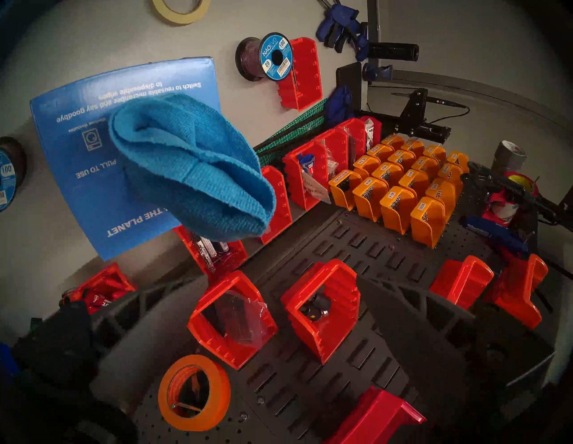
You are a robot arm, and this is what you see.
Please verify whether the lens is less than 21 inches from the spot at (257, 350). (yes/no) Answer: yes
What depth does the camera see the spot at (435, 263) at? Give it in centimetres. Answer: 45.3 centimetres
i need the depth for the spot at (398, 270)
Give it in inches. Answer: 18.1 inches
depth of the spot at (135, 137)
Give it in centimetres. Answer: 11.6 centimetres
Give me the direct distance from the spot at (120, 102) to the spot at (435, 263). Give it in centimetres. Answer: 60.1 centimetres
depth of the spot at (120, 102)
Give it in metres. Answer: 0.171 metres
